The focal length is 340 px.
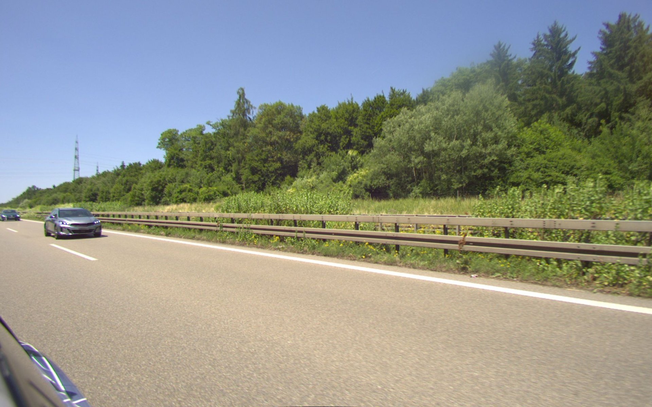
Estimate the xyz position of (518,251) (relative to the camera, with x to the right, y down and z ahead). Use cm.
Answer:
(387, 93, 665)

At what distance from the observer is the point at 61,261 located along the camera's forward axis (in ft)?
31.0

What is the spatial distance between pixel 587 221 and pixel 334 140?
73331mm

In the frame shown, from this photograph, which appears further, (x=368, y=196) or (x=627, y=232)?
(x=368, y=196)

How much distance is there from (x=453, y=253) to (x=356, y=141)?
223 feet

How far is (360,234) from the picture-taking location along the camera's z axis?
9245 mm

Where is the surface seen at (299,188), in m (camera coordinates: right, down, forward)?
(-4.07, -2.60, 62.89)

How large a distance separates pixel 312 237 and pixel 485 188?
2973cm

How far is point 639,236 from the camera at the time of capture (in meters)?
6.78

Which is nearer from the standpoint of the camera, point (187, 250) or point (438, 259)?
point (438, 259)

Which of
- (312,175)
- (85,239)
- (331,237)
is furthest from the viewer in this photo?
(312,175)

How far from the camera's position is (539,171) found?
31.7m

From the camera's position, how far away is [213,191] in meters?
73.1

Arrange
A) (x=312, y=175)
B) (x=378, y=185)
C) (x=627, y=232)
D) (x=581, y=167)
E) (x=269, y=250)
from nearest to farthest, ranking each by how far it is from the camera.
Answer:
(x=627, y=232) < (x=269, y=250) < (x=581, y=167) < (x=378, y=185) < (x=312, y=175)

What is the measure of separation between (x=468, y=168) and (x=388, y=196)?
12.3 m

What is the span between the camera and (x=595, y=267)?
5.90m

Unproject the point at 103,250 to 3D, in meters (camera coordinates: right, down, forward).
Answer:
(-7.70, 1.66, 11.98)

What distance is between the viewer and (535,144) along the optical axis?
1312 inches

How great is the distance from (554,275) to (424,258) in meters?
2.72

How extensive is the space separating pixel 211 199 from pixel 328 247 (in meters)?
66.2

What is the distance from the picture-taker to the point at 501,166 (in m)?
34.3

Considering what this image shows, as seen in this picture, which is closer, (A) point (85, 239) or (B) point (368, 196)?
(A) point (85, 239)

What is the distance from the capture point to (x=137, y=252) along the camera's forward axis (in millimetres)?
11328
